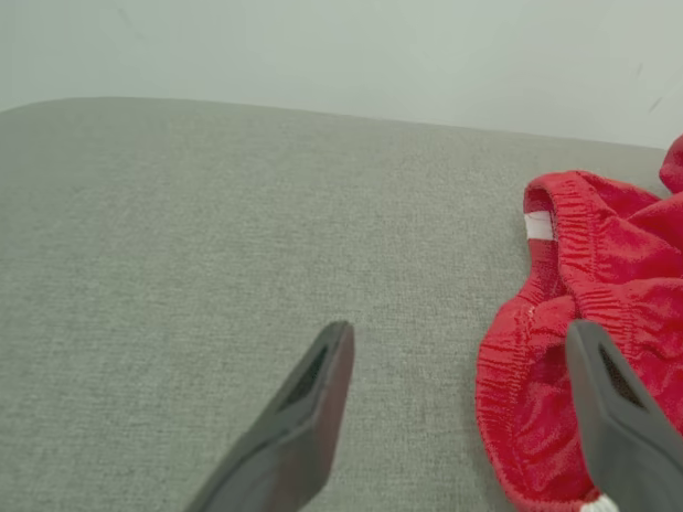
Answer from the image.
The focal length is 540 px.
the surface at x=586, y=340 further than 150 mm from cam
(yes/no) No.
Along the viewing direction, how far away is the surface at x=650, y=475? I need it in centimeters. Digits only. 6
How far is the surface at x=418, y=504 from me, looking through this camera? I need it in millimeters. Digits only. 153
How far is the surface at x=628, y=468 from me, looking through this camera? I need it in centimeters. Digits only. 7
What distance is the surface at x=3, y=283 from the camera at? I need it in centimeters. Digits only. 24
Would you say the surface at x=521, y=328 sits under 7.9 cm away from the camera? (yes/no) No.
